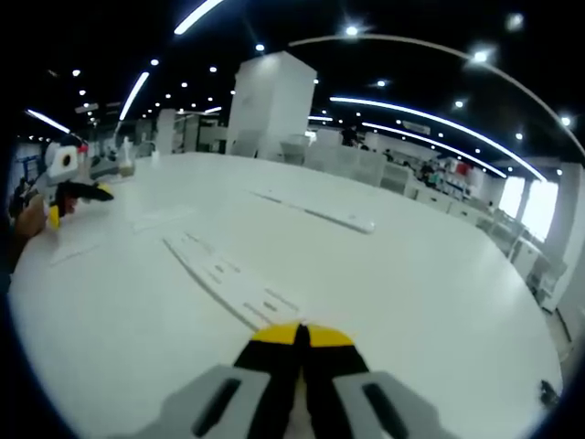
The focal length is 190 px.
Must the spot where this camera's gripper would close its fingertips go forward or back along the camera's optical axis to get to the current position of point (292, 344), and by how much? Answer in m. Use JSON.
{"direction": "back", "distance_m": 0.044}

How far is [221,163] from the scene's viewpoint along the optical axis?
0.823 m

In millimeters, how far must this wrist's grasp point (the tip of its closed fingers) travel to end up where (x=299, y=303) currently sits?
23

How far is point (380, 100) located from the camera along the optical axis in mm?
3545

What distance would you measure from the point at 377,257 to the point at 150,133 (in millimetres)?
6553

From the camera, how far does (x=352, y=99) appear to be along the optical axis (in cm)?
383.7

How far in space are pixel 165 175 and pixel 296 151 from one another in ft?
6.847

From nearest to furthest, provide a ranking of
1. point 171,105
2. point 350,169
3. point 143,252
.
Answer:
1. point 143,252
2. point 350,169
3. point 171,105

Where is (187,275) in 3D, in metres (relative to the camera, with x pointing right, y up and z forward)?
(-0.101, -0.039, 0.151)

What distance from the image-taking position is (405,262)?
0.231 m

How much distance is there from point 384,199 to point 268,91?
2.817m

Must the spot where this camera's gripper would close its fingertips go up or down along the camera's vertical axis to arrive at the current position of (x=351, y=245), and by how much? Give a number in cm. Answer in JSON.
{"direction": "up", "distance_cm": 3.9}

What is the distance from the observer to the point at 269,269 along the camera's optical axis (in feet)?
0.598

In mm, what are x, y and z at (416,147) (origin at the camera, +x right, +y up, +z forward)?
(3325, 2431, 4345)

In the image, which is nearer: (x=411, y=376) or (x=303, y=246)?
(x=411, y=376)

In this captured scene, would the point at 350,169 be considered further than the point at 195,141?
No

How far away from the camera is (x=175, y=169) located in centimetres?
60.7

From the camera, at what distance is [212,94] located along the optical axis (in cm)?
393.8

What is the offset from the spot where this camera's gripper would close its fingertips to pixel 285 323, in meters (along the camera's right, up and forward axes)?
(-0.021, -0.009, 0.000)

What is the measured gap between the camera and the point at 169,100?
381.4 centimetres

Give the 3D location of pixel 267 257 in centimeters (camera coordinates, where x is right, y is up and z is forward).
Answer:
(-3.3, -2.6, 20.0)

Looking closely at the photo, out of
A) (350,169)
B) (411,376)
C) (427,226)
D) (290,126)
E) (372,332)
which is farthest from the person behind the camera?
(290,126)

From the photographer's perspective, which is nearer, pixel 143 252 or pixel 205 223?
pixel 143 252

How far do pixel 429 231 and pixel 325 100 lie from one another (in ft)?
17.503

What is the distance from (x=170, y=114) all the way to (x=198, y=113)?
40.83 inches

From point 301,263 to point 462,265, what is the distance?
0.936 feet

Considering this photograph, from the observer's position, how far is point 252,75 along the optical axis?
2380 millimetres
